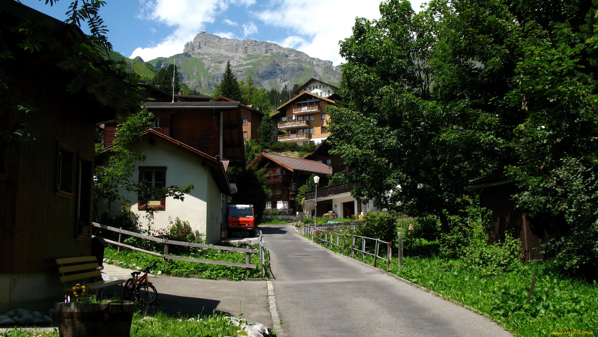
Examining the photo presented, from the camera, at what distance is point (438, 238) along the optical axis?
19.9 m

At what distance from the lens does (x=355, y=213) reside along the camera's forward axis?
161ft

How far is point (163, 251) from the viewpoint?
15.1 m

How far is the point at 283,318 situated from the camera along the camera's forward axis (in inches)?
341

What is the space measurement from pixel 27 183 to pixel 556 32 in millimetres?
14672

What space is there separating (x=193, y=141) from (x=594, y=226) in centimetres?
1977

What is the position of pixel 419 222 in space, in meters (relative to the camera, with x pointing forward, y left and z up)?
(21.28, -5.90, -2.66)

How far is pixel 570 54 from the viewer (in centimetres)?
1077

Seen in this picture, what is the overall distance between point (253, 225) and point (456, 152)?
19.0 m

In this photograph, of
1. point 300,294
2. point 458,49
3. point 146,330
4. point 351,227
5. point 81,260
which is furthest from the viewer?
point 351,227

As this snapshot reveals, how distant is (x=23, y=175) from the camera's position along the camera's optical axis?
707cm

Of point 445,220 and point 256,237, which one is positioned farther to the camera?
point 256,237

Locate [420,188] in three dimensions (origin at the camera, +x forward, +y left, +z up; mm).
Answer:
(18766, -5285, -857)

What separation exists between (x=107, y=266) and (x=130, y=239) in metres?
2.89

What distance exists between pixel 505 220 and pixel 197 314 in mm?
11005

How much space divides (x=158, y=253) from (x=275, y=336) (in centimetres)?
844

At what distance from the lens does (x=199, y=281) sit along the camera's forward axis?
40.5ft

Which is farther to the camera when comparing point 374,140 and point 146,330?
point 374,140

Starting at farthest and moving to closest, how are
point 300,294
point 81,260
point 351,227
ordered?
point 351,227, point 300,294, point 81,260

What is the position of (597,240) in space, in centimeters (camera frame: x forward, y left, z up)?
(942, -650, -156)

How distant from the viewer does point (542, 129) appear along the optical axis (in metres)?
11.6

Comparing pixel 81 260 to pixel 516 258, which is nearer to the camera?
pixel 81 260

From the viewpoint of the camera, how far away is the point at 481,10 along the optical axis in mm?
15758
